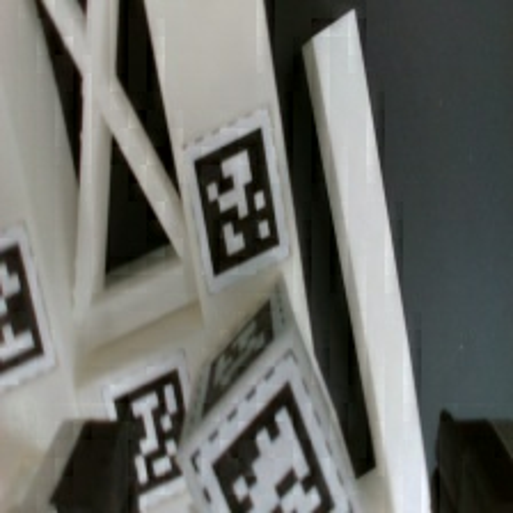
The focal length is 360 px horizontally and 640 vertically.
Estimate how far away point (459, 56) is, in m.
0.198
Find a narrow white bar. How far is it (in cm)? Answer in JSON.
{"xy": [333, 60], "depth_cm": 16.6}
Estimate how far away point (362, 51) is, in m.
0.195
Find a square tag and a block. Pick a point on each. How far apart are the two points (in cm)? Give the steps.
Square tag: pixel (237, 202), depth ≈ 10.2 cm
Block: pixel (262, 436), depth ≈ 7.7 cm
Offset across the image ≈ 3.1 cm
Depth offset = 10.2 - 7.7 = 2.5 cm
Total distance = √(offset across the image² + depth offset²) = √(3.1² + 2.5²) = 4.0 cm
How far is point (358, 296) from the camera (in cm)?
18.4
